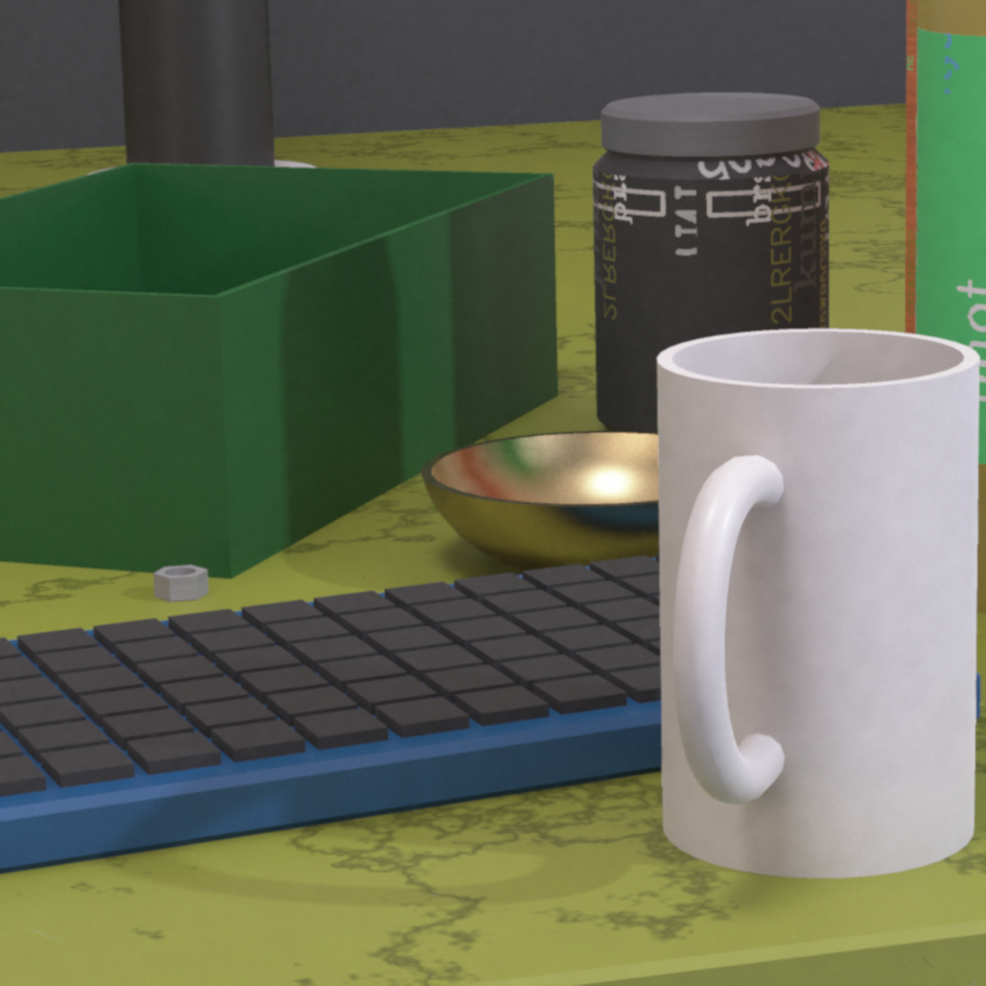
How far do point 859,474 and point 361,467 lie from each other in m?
0.36

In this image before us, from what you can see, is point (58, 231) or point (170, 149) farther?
point (170, 149)

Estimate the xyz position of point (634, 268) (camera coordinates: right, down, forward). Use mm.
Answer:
(46, -72, 1019)

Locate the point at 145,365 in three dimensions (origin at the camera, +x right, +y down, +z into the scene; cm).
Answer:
(-9.6, -3.5, 87.6)

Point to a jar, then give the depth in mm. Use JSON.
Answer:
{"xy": [702, 233], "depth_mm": 1006}

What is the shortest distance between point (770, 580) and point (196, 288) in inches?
22.54

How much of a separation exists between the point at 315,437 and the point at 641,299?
142 millimetres

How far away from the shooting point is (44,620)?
843mm

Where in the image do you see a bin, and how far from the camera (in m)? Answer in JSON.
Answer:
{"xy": [260, 363], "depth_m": 0.891}

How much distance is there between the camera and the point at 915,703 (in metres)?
0.63

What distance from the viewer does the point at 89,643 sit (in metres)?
0.76

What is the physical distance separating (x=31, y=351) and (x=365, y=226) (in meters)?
0.27

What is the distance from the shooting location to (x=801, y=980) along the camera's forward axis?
600mm

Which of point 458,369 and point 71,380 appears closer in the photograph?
point 71,380

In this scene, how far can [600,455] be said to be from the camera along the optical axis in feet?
3.04

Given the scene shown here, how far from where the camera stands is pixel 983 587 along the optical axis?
2.710 feet

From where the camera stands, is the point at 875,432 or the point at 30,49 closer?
the point at 875,432

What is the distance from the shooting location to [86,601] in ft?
2.83

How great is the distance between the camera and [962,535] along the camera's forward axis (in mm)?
635
